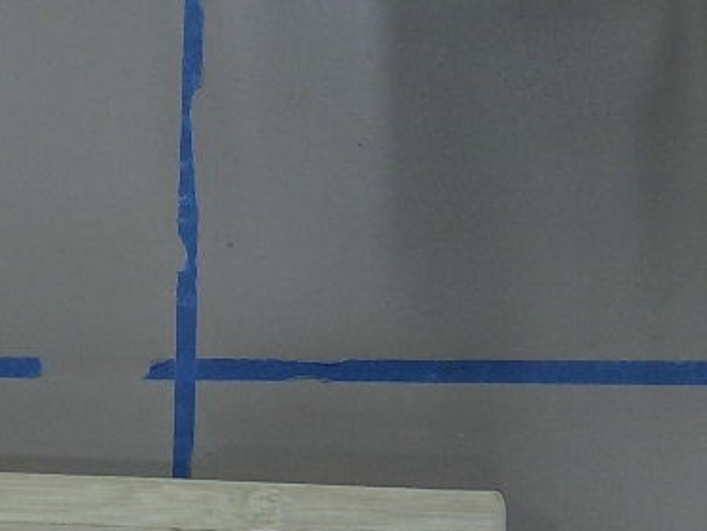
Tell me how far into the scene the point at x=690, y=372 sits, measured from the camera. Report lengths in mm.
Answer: 369
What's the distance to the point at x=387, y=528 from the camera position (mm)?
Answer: 363
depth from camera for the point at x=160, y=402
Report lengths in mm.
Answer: 398
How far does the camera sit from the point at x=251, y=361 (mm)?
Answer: 394
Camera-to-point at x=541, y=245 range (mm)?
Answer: 382
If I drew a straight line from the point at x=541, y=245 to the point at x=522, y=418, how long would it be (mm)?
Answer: 74
